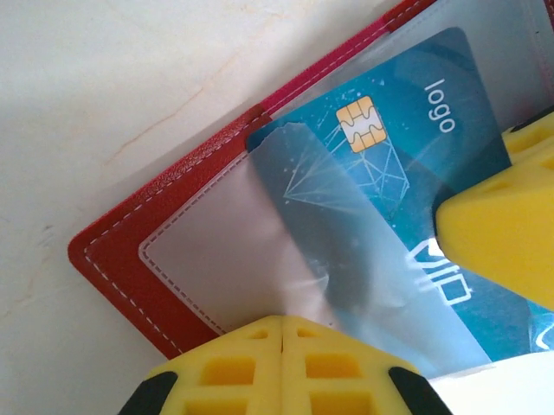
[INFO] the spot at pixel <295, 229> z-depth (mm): 88
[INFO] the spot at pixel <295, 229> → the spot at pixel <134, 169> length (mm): 42
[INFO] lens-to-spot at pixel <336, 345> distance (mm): 72
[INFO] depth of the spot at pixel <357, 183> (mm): 83
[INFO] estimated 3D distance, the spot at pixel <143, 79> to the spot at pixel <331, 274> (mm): 67
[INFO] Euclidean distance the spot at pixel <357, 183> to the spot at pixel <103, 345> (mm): 75
